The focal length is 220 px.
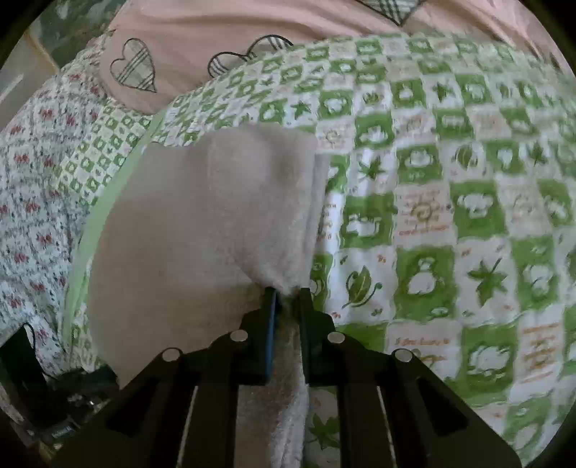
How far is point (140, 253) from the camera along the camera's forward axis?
14.5cm

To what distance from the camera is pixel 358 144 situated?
0.599ft

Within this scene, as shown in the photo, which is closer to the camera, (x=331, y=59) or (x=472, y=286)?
(x=472, y=286)

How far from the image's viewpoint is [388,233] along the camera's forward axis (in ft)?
0.44

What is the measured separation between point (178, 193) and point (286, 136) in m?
0.10

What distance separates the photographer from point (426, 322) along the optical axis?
0.09m

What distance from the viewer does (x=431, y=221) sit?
11.9 centimetres

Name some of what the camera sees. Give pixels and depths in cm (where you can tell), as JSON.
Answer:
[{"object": "floral fabric", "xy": [32, 187]}, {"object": "cloth", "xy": [202, 223], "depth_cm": 14.0}]

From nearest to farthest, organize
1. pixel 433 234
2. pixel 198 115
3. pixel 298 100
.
pixel 433 234
pixel 298 100
pixel 198 115

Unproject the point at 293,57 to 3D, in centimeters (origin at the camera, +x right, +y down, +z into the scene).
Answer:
(1.4, -29.2, 27.2)

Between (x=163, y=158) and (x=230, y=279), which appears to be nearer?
(x=230, y=279)

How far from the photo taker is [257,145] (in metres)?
0.16

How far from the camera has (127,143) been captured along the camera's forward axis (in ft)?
1.62

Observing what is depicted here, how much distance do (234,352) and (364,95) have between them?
0.25m

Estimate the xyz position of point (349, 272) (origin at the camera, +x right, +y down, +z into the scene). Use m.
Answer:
(0.041, 0.023, 0.136)

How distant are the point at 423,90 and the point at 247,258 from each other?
233mm

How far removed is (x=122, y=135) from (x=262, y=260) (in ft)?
2.21

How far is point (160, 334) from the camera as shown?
0.359 ft
